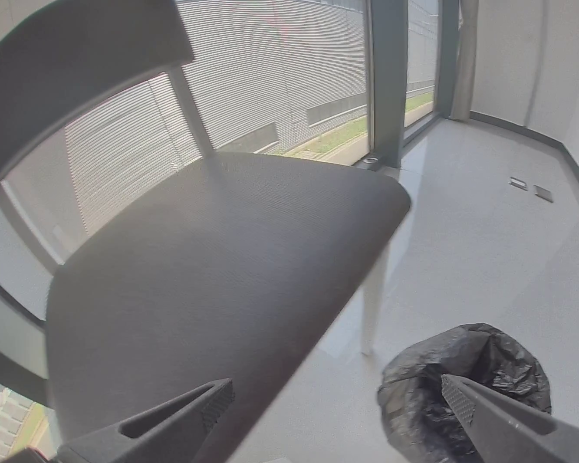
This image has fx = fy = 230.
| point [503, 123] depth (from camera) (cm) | 167 |
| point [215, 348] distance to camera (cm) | 12 |
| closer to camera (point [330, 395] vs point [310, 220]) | point [310, 220] |
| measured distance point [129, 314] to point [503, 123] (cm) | 309 |
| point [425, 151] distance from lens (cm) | 130 |
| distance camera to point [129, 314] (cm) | 15 |
